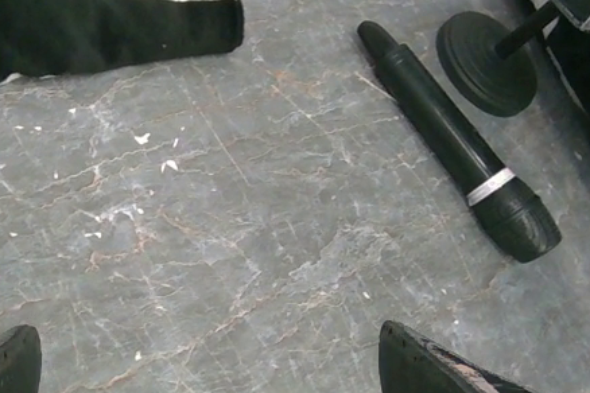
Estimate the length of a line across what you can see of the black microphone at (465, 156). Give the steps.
Real size ≈ 23.3 cm
Edges: (359, 24), (543, 254)
Size in the image = √((543 - 359)² + (254 - 24)²) = 295 px
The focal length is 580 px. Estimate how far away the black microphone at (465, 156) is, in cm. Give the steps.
Distance from the camera = focal length · real size / size in the image = 580 · 23.3 / 295 = 45.8 cm
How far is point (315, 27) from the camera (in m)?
0.480
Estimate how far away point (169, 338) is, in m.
0.332
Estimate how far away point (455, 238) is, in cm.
45.6
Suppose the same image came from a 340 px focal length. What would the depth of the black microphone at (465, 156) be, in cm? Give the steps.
Distance from the camera = focal length · real size / size in the image = 340 · 23.3 / 295 = 26.9 cm
